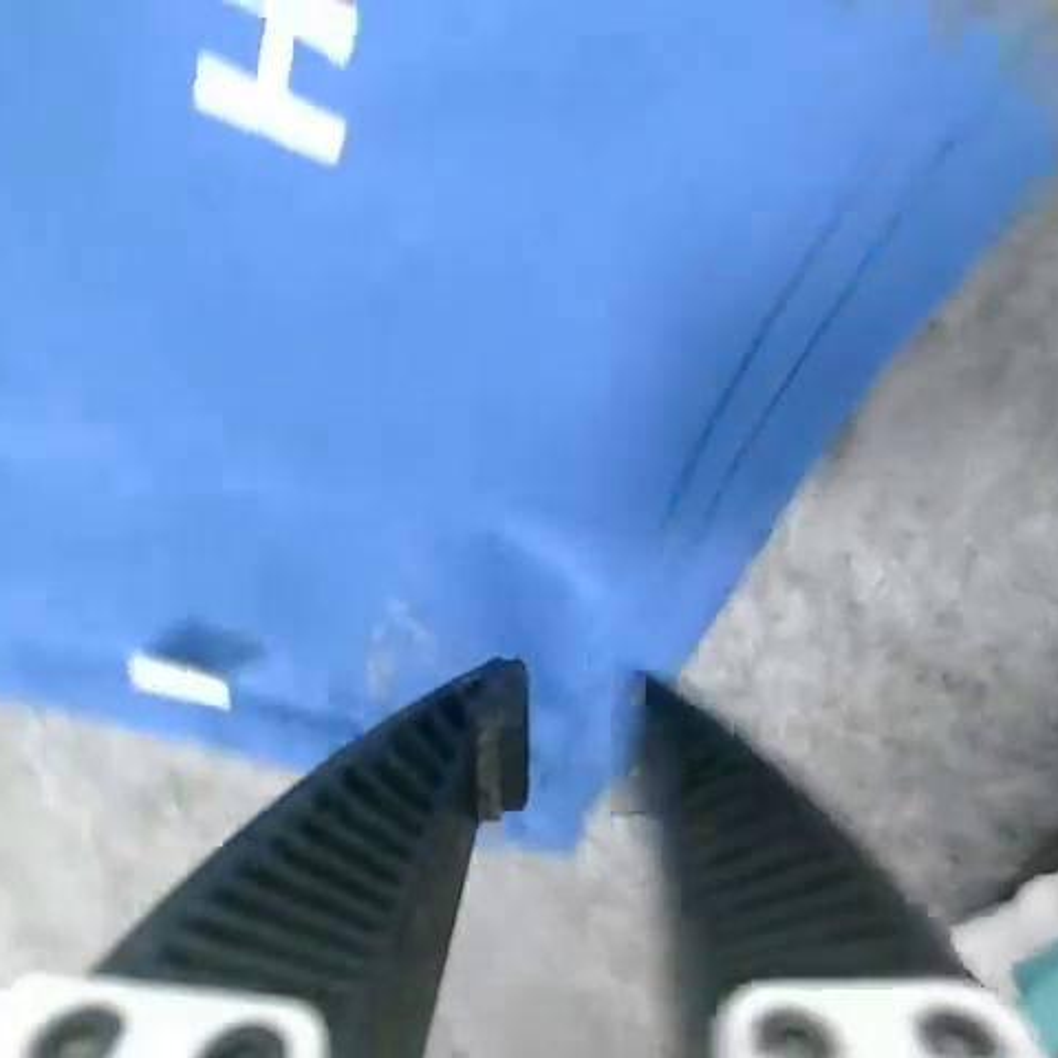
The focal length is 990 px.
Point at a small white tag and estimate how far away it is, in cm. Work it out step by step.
Position in the image: (162, 677)
Endpoints: (128, 668), (231, 696)
Apparent span = √((231 − 128)² + (696 − 668)²) = 107 px
True span ≈ 1.9 cm
Depth = focal length × true span / apparent span = 990 × 1.9 / 107 = 17.6 cm
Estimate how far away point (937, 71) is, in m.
0.145
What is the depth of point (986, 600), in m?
0.180
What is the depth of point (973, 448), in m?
0.168
